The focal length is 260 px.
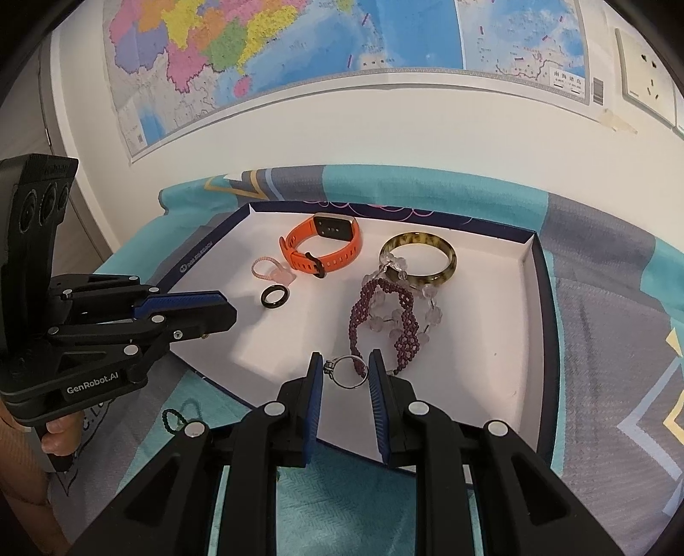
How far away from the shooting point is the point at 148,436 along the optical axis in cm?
12.7

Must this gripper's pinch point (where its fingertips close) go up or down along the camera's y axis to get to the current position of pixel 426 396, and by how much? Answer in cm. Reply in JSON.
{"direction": "down", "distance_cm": 1.9}

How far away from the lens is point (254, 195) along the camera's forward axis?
0.354 meters

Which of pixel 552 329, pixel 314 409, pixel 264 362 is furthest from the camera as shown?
pixel 264 362

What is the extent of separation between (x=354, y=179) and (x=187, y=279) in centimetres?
20.5

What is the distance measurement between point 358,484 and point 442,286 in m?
0.141

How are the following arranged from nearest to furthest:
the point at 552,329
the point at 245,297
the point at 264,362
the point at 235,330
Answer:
1. the point at 552,329
2. the point at 264,362
3. the point at 235,330
4. the point at 245,297

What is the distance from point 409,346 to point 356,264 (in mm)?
89

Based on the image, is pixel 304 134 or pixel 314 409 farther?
pixel 304 134

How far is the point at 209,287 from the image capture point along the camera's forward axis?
0.733 feet

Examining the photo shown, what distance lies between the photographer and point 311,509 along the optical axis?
0.315 feet

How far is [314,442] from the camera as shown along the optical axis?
0.074 meters

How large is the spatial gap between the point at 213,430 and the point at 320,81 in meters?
0.321

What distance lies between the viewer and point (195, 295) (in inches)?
5.58

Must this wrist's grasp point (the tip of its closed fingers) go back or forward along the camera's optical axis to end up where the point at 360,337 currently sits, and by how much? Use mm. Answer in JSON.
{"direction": "forward", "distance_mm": 33}

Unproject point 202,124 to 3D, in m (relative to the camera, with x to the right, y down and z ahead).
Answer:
(-0.232, -0.280, 0.316)

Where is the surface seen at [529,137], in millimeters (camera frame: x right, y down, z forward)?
(179, -153, 172)

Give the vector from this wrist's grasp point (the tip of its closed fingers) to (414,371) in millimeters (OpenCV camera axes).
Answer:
(39, 7, 12)

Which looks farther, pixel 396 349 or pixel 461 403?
pixel 396 349

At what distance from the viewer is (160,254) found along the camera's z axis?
30.4 centimetres

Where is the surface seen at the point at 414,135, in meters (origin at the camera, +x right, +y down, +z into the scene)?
(0.074, -0.166, 0.230)

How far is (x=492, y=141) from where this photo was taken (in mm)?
196

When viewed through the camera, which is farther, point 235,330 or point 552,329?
point 235,330

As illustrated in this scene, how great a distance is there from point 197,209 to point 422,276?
42.2 cm

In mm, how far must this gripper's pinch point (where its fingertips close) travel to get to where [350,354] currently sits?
27

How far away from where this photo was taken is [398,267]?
0.609 feet

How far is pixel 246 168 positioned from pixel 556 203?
408 millimetres
